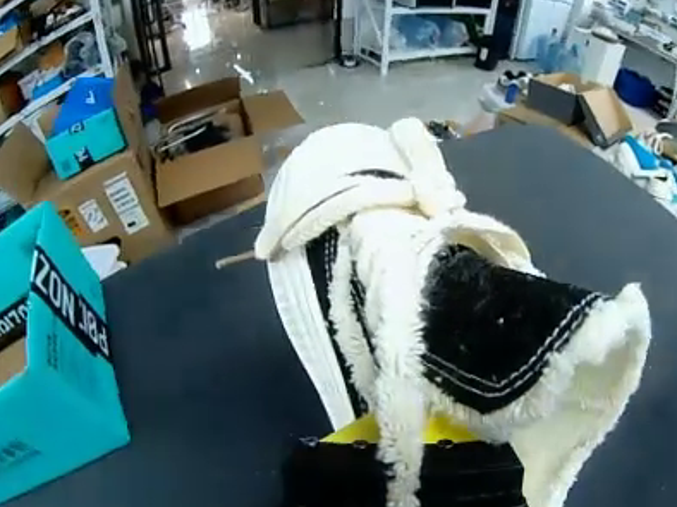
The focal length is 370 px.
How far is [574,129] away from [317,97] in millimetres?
1870

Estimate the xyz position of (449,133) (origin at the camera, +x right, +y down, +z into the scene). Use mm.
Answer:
(472, -540, 1493)

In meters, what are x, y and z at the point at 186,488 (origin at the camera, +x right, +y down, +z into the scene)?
(-0.142, 0.195, 0.246)

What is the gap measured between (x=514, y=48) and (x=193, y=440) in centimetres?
408.4

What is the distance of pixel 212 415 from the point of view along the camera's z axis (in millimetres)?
293

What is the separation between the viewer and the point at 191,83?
9.186ft

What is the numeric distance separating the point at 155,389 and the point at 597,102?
1.49 metres

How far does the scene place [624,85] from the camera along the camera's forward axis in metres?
2.59

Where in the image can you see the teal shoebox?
(6, 368)

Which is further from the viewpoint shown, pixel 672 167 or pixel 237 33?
pixel 237 33

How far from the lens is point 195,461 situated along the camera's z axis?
0.864ft

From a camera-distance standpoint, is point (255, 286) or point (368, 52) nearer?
point (255, 286)

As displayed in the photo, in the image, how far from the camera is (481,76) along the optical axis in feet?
9.02

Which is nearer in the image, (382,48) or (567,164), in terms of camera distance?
(567,164)

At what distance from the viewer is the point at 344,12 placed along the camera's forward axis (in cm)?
271.5

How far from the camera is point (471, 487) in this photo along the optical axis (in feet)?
0.21

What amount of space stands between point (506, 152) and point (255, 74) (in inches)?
115.49

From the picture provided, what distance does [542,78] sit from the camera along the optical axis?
1141 millimetres
